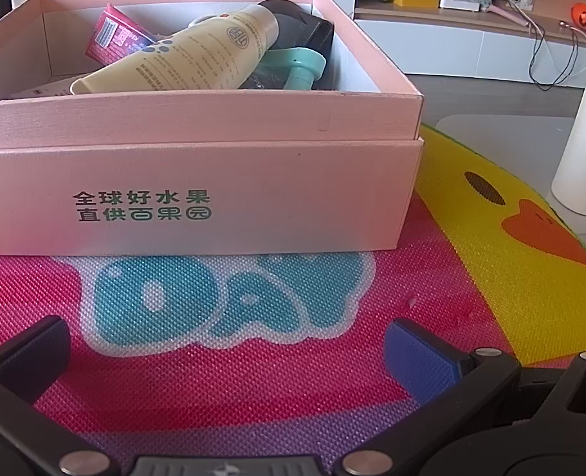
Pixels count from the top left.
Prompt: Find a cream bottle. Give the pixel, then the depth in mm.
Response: (188, 51), 192 millimeters

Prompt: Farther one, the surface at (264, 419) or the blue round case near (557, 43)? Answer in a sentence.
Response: I don't see a blue round case.

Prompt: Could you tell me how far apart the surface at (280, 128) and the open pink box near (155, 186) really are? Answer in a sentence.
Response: The 3D distance between the surface at (280, 128) and the open pink box near (155, 186) comes to 48 millimeters.

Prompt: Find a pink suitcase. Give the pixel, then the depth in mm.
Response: I don't see a pink suitcase.

